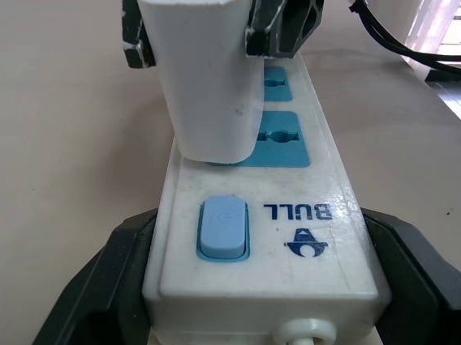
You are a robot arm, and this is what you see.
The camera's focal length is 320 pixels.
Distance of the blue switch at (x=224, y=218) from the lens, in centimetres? 8.2 cm
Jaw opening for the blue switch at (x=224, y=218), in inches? 0.5 in
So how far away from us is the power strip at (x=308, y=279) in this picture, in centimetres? 7.4 cm
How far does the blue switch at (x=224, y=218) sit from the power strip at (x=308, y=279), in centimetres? 2.5 cm
